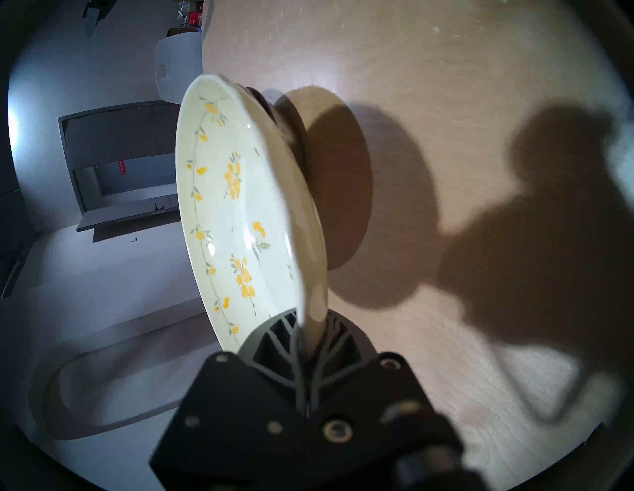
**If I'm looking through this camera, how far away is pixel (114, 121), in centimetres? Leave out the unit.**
277.7

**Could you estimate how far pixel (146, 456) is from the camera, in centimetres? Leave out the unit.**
86.2

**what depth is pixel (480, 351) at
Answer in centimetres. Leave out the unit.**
13.9

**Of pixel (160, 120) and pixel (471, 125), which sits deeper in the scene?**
pixel (160, 120)

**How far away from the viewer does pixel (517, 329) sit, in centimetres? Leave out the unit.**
11.7

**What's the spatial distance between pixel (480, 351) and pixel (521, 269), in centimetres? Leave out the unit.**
6.2

